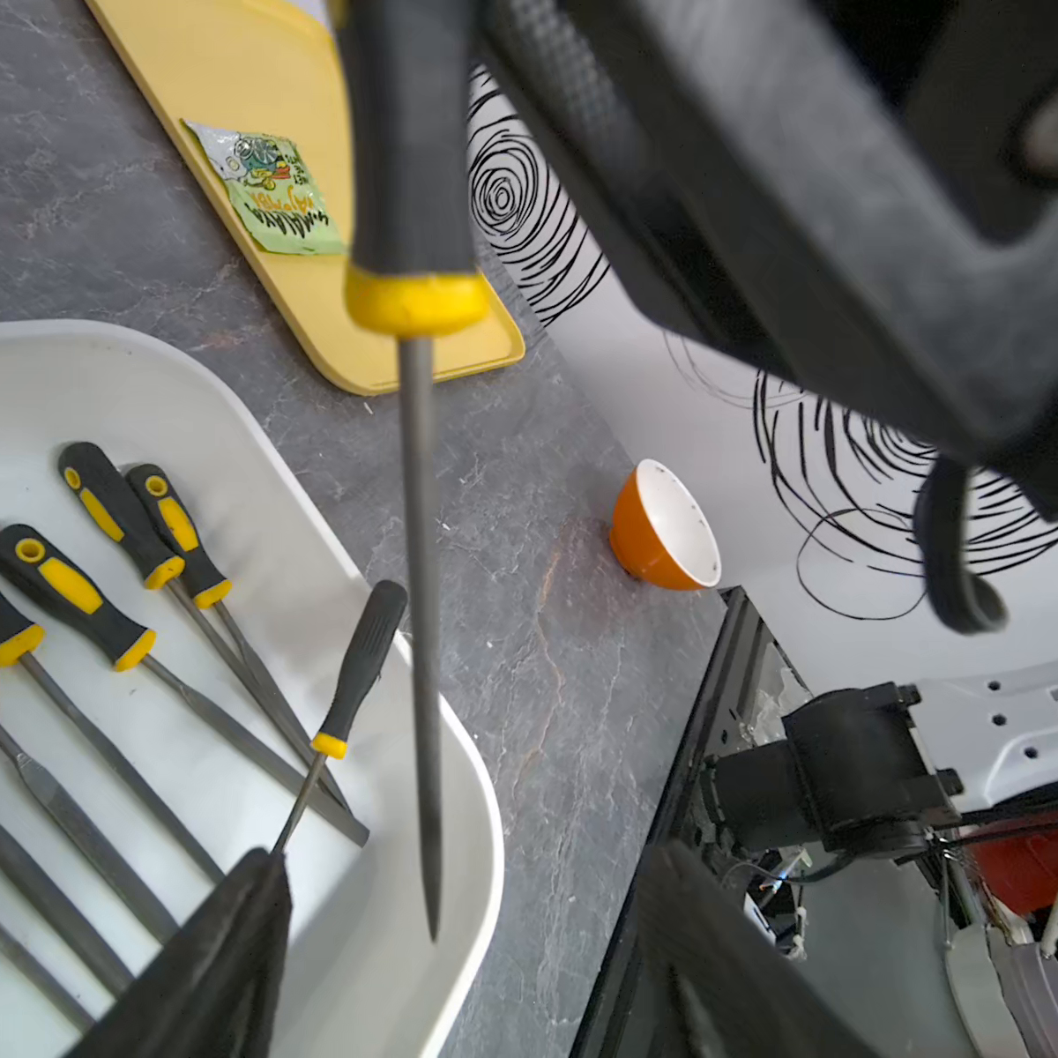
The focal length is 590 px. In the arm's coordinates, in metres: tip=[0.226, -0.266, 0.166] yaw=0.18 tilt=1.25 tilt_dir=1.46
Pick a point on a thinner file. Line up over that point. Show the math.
Thinner file: pixel (356, 678)
Where the gripper would land: (142, 956)
Error right in the picture ≈ 0.029 m
Error up in the picture ≈ 0.074 m
Picture right, in the arm's axes = (cos(yaw), sin(yaw)) = (cos(0.18), sin(0.18)) = (0.984, 0.179)
Picture up, in the arm's axes = (-sin(yaw), cos(yaw)) = (-0.179, 0.984)
Move = error right · picture right + error up · picture up = 0.029 · (0.984, 0.179) + 0.074 · (-0.179, 0.984) = (0.015, 0.078) m
New position = tip + move = (0.226, -0.266) + (0.015, 0.078) = (0.241, -0.188) m
Length of the move = √(0.015² + 0.078²) = 0.079 m
Lined up to begin with (within 0.02 m)? 0.079 ≥ 0.02, so no
